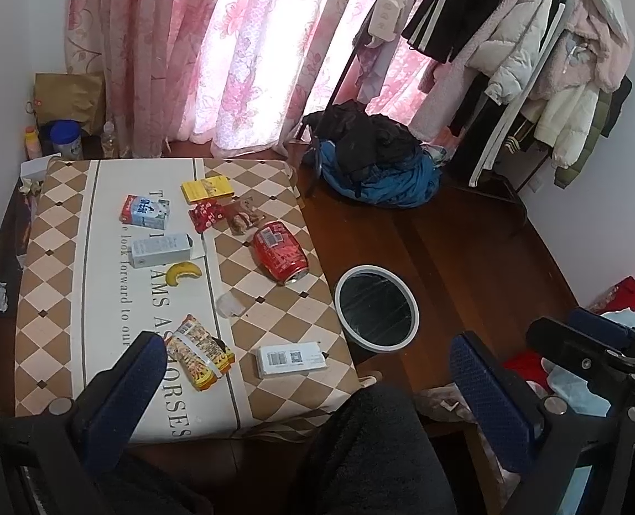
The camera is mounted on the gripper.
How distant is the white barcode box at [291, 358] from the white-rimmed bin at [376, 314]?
About 56.2 cm
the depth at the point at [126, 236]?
About 54.2 cm
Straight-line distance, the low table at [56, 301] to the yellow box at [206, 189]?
About 37.1 cm
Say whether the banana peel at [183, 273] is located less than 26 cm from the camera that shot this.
No
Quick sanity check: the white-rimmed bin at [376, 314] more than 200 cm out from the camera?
No
